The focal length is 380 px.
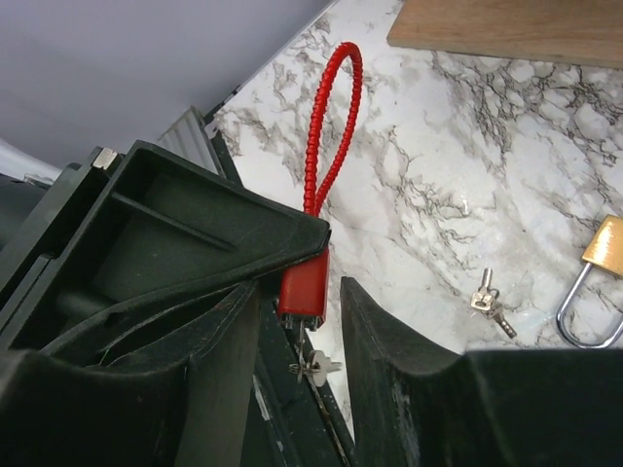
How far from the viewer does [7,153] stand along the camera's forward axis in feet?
1.272

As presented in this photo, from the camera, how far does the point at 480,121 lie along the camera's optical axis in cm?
41.8

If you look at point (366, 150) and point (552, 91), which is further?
point (366, 150)

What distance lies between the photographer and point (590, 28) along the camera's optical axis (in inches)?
14.70

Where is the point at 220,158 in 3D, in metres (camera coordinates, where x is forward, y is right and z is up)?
(0.633, -0.155, 0.128)

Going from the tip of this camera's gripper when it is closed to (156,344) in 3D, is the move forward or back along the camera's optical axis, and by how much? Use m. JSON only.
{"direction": "back", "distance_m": 0.064}

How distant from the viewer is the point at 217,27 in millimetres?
587

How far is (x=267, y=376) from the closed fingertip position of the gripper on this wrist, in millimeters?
356

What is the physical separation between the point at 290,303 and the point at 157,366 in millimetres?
76

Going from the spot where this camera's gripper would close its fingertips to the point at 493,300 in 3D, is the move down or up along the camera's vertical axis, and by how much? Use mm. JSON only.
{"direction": "down", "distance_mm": 42}

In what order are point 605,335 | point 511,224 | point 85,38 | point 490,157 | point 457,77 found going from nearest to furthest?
point 605,335, point 511,224, point 490,157, point 457,77, point 85,38

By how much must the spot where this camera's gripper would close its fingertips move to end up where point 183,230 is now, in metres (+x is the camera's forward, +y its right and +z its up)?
(-0.008, -0.042, 0.022)

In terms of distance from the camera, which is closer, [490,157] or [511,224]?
[511,224]

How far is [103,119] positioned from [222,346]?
67.1 centimetres

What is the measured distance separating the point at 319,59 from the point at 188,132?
268 mm

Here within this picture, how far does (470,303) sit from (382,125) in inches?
9.41

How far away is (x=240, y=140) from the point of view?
1.966ft

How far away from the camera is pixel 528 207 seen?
0.372 m

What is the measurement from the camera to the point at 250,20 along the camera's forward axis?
0.598 meters

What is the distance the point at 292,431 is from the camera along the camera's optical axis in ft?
1.422

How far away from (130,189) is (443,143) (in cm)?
37.1

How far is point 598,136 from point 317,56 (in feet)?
1.234

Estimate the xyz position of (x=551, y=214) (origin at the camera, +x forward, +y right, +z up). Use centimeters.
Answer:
(36.0, 22.6, 2.0)

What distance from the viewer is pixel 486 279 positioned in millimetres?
372

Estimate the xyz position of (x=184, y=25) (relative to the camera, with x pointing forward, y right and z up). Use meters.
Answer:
(0.564, -0.193, 0.313)

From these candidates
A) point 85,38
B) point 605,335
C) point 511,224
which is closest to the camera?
point 605,335

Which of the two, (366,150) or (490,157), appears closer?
(490,157)
